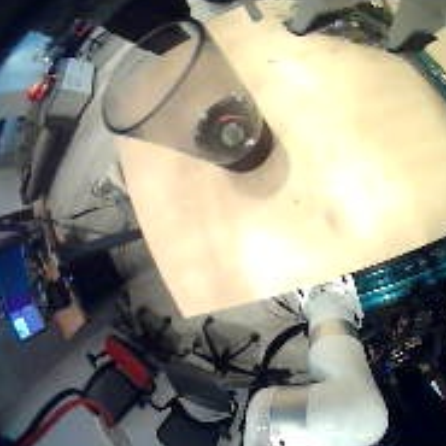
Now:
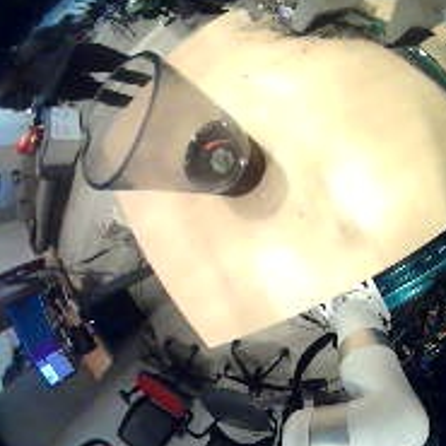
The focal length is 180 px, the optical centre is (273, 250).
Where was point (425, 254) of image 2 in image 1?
[406, 262]
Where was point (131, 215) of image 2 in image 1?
[129, 175]
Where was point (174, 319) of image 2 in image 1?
[153, 286]
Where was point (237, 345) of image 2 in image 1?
[209, 323]
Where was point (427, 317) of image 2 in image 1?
[397, 324]
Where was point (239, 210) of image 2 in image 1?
[238, 187]
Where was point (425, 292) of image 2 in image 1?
[399, 299]
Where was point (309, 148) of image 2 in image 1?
[317, 140]
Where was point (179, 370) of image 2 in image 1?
[148, 340]
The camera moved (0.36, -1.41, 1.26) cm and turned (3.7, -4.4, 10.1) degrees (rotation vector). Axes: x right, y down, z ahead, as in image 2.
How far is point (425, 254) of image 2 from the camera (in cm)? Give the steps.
Match in image 1: (406, 262)
Lens distortion: too large to triangulate
Depth ≈ 33.2 cm
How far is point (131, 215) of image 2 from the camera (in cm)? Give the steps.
Match in image 1: (129, 175)
Lens distortion: too large to triangulate
Depth ≈ 40.1 cm
